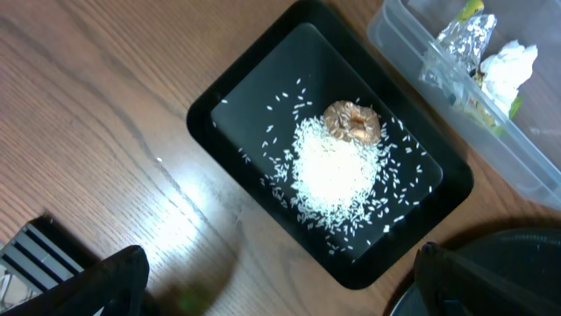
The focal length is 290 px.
Which is nearer to us in this shot, the point at 109,274 or the point at 521,262? Tell me briefly.
That would be the point at 109,274.
Which is nearer to us in this shot, the point at 131,257 or the point at 384,221? Tell me briefly.
That would be the point at 131,257.
Which is nearer to us in this shot, the point at 430,125 or the point at 144,263? Tell me briefly.
That would be the point at 144,263.
How far is the point at 188,235 from where the picture was taken? Tell me briefly.
34.2cm.
In three-dimensional space, how far apart are the point at 430,125 and the point at 144,263? Tell me briefly.
Looks like 30.7cm.
What is the Euclidean distance between the point at 521,262 and the point at 188,235? Tell me briefly.
Straight line: 41.3cm.
